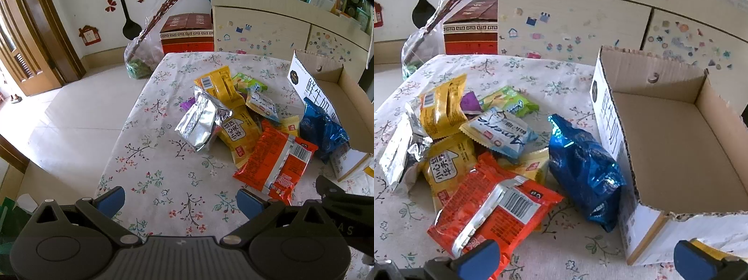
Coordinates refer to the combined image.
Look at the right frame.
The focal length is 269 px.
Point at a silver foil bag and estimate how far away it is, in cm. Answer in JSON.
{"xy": [398, 156], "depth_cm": 22.2}
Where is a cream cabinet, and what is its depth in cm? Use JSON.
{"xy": [575, 20], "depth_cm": 39.8}
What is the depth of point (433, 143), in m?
0.253
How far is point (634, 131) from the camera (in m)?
0.355
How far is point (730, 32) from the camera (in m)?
0.376
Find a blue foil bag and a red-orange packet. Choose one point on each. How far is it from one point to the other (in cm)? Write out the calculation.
Blue foil bag: at (586, 174), depth: about 21.6 cm
Red-orange packet: at (493, 207), depth: about 20.7 cm
Gap in the image plane: about 8.0 cm
Depth gap = 21.6 - 20.7 = 0.9 cm
Distance = sqrt(gap in the image plane^2 + depth gap^2) = sqrt(8.0^2 + 0.9^2) = 8.1 cm
